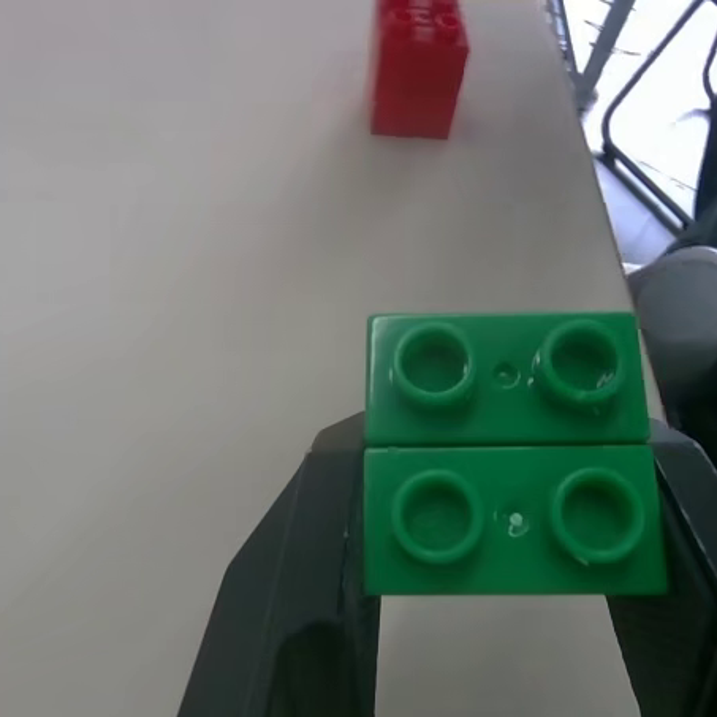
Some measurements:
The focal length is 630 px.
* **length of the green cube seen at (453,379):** 3cm.
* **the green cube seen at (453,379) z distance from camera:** 8cm.
